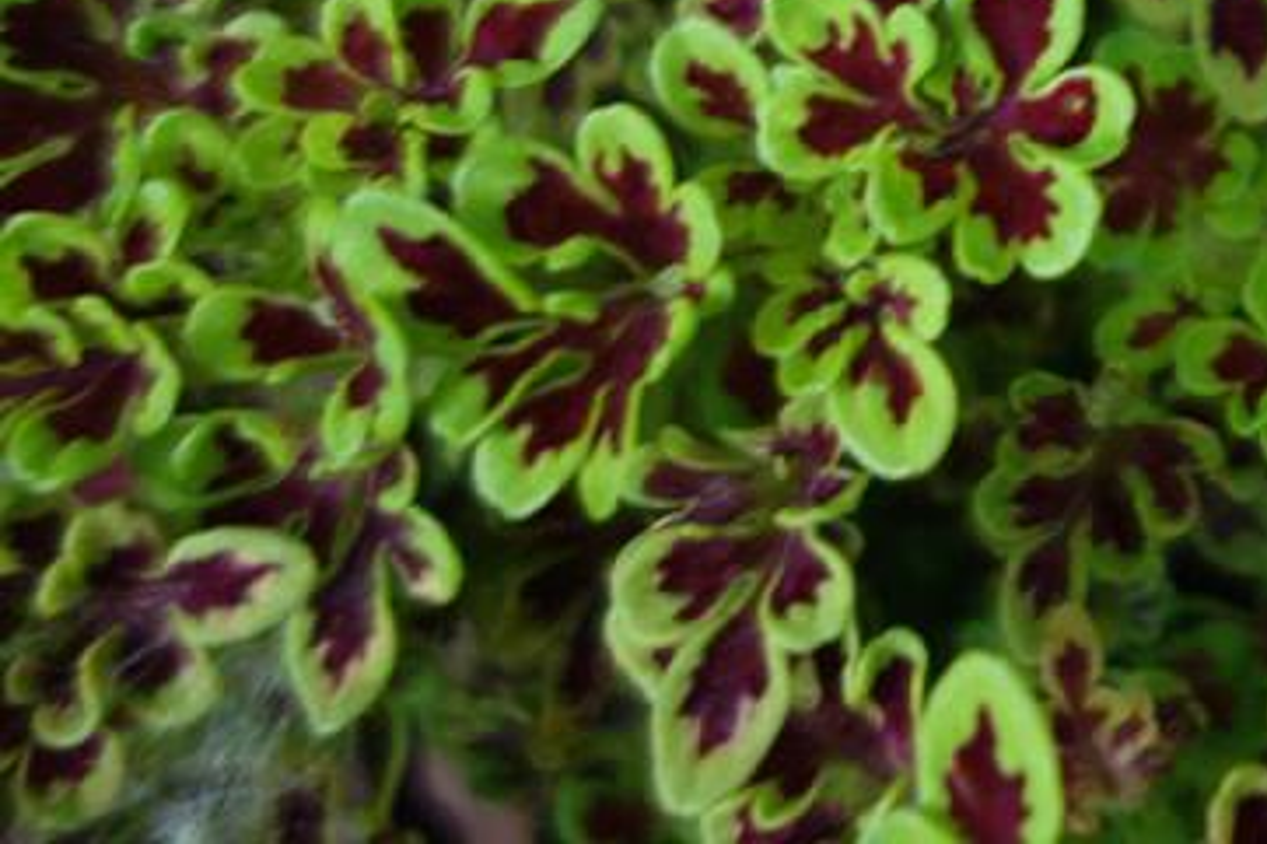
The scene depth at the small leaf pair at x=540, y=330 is 375 mm.
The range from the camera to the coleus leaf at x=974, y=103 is 380 mm.
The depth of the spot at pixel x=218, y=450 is 384 mm.
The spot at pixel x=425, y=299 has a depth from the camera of 371 mm.
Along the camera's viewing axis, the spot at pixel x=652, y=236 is 378 mm out.
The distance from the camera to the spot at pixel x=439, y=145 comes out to 397 mm.
